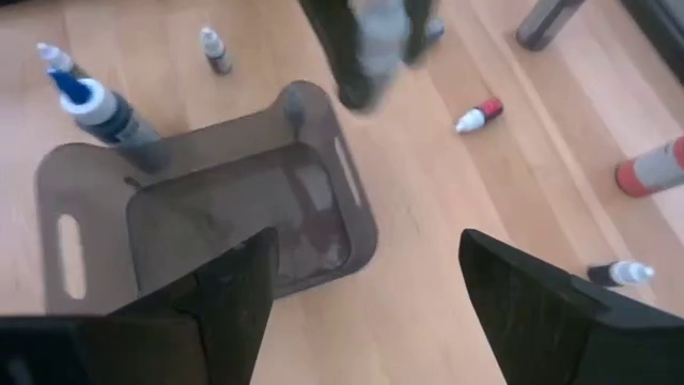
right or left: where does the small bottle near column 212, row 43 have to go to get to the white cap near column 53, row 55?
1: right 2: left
2: left
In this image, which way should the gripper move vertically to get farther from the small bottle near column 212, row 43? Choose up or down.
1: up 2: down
2: down
